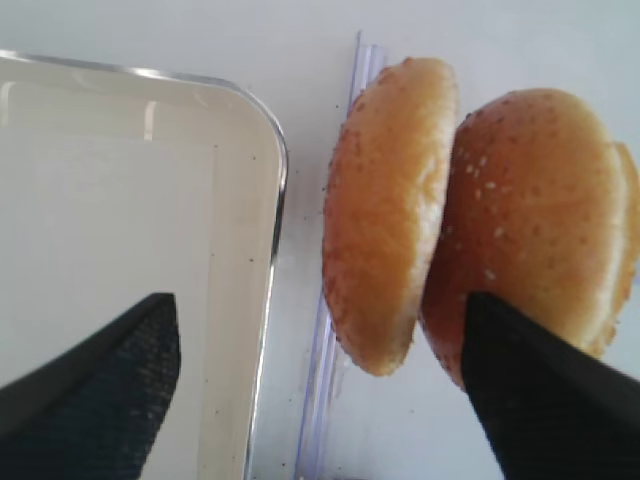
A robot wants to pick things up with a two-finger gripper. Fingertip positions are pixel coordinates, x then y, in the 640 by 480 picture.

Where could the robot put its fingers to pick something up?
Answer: [[284, 196], [455, 226]]

